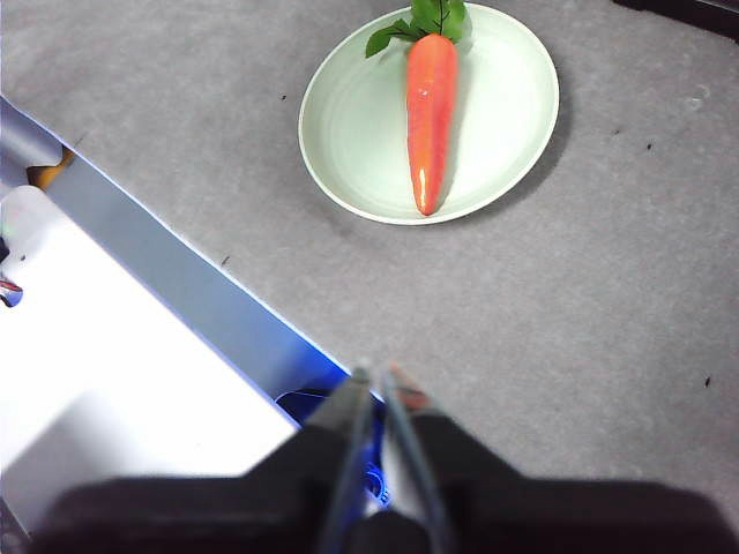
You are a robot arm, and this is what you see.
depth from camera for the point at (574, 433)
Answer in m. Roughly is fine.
0.32 meters.
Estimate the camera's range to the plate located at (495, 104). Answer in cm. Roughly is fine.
41 centimeters.
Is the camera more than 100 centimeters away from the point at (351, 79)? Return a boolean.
False
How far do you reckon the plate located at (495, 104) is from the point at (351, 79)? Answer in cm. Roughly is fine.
13 centimeters.
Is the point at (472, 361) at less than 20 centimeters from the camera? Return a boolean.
False
